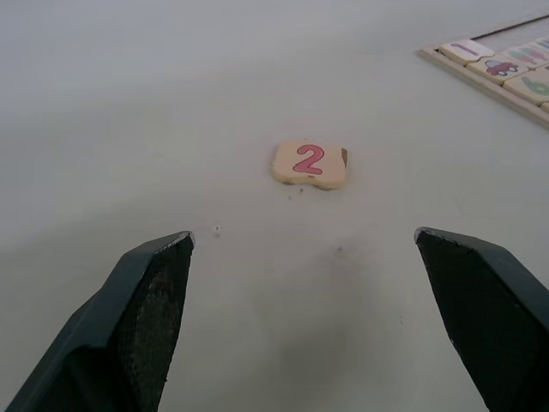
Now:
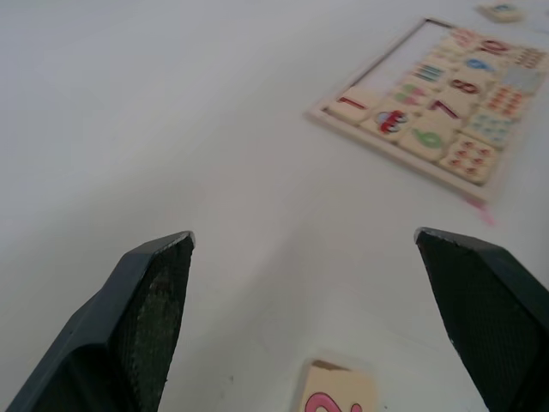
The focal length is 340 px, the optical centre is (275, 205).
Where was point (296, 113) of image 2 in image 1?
[409, 47]
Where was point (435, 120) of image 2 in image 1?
[547, 75]
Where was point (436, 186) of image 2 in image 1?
[535, 122]
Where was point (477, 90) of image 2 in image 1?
out of view
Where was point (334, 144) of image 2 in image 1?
[439, 73]
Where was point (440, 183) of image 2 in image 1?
[541, 121]
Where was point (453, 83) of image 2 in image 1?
out of view
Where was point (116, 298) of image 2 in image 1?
on the gripper
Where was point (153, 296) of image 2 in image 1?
on the gripper
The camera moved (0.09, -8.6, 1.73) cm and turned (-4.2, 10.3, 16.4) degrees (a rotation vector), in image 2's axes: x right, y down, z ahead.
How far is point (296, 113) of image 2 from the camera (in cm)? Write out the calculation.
Same point in image 1: (409, 47)
Lens distortion: small
With the camera's turn undone = (409, 47) rotated by (4.2, -10.3, -16.4) degrees = (295, 0)
Disparity in y = 0 - 113 = -113 px
Pixels from centre = 0 - 205 = -205 px
Depth = (focal length * move down - pixels from centre * move ahead) / disparity = (340 * (-8.6) - (-205) * 1.73) / (-113) = (-2924 - (-354.65)) / (-113) = -2569.35 / (-113) = 22.7 cm
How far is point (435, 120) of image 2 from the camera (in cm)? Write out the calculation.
Same point in image 1: (547, 75)
Lens distortion: small
With the camera's turn undone = (547, 75) rotated by (4.2, -10.3, -16.4) degrees = (421, 2)
Disparity in y = 2 - 120 = -118 px
Pixels from centre = 2 - 205 = -203 px
Depth = (focal length * move down - pixels from centre * move ahead) / disparity = (340 * (-8.6) - (-203) * 1.73) / (-118) = (-2924 - (-351.19)) / (-118) = -2572.81 / (-118) = 21.8 cm
